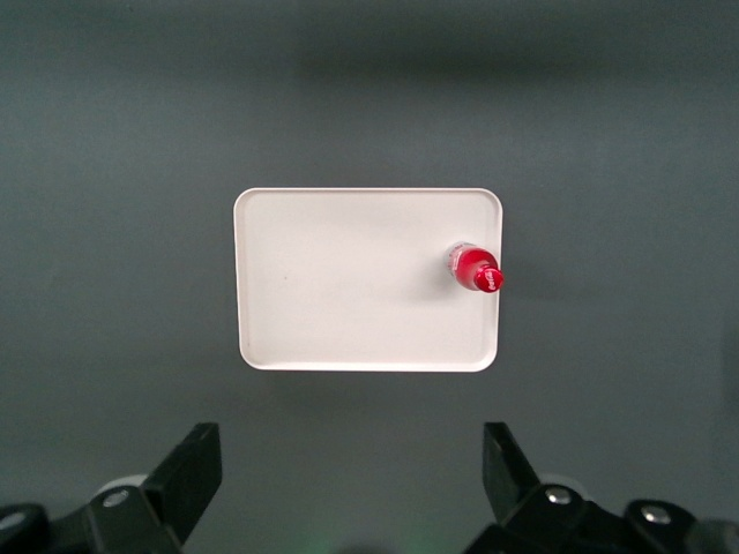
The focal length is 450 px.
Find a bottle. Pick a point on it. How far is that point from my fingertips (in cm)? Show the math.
Where the fingertips would meet: at (347, 430), depth ≈ 15.5 cm
Bottle: at (473, 266), depth ≈ 49.6 cm
Ahead = object depth - fingertip depth = 49.6 - 15.5 = 34.1 cm
Right of the fingertips ≈ 12.0 cm
Down from the fingertips ≈ -6.6 cm
Distance = √(ahead² + right² + down²) = √(34.1² + 12.0² + (-6.6)²) = 36.7 cm
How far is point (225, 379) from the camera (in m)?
0.677
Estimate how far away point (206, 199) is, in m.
0.640
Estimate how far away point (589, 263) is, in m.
0.644
